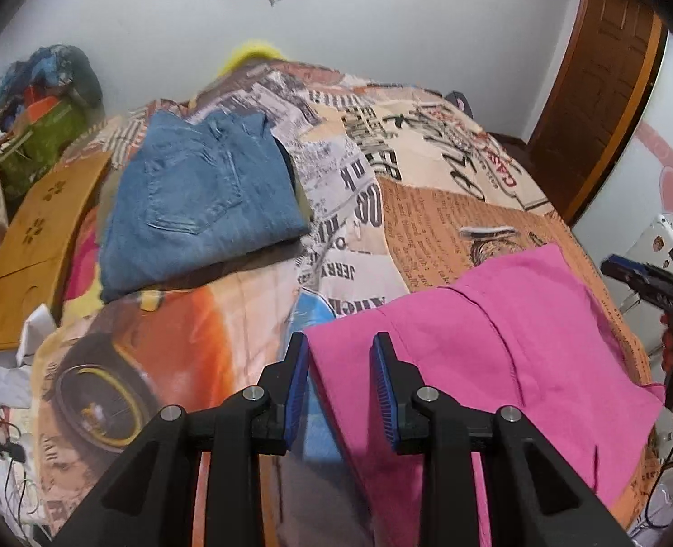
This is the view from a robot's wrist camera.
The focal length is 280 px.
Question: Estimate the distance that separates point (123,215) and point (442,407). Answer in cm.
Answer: 31.6 centimeters.

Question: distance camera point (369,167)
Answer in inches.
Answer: 12.3 inches.

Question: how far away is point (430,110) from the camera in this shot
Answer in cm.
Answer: 50.1 centimeters.

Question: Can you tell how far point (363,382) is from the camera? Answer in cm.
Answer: 12.8 centimeters.

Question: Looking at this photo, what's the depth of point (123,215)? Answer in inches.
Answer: 8.9 inches.

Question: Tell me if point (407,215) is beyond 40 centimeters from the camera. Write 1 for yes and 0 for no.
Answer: 0

